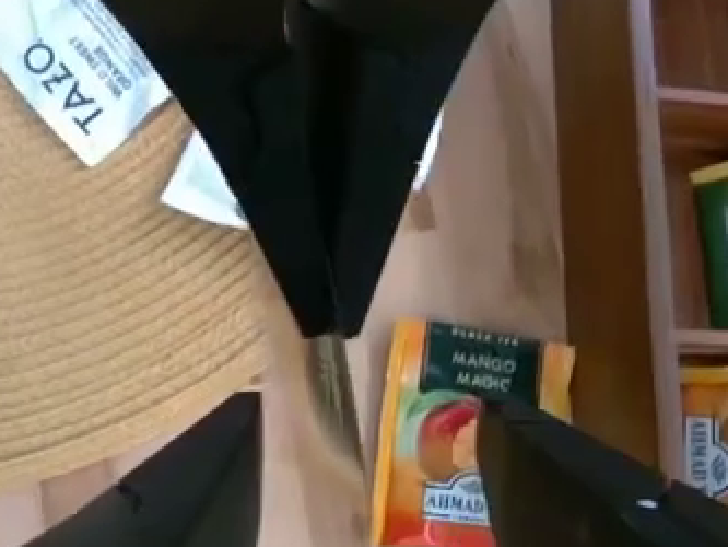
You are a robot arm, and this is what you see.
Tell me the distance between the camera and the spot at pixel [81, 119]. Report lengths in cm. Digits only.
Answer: 23.1
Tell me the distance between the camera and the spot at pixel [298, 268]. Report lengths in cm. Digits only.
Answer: 10.6
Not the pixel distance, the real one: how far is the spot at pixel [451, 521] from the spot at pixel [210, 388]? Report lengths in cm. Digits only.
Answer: 9.0
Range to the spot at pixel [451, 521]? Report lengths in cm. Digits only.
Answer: 23.1
